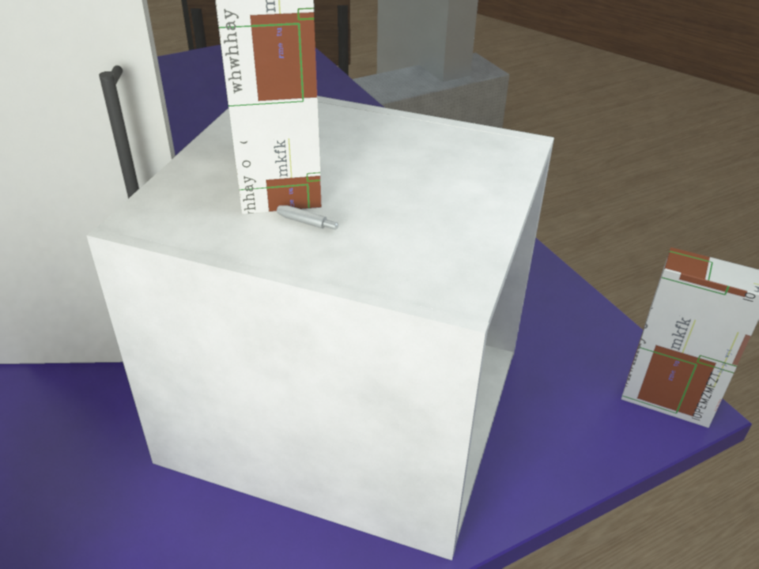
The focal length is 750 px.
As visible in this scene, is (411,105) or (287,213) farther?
(411,105)

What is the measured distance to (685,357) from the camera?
2.349 feet

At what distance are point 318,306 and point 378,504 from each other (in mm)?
212

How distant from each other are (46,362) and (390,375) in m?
0.462

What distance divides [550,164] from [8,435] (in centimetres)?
252.8

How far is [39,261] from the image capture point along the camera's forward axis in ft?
2.356

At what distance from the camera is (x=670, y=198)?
278.1cm

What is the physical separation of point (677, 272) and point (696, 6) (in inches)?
128.78

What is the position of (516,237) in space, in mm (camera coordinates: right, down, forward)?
(100, -34, 547)

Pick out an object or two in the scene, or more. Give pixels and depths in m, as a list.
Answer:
- box [693, 336]: 0.698 m

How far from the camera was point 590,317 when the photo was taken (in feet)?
2.884

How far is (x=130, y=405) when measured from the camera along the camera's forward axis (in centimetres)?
76.5

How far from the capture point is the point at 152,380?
626 millimetres

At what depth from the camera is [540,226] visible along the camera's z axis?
263.3cm

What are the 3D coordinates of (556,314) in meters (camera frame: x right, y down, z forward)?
(0.208, 0.036, 0.881)

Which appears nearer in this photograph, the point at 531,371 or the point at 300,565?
the point at 300,565

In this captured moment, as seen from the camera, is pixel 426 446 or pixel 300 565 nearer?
pixel 426 446

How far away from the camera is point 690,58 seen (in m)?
3.574
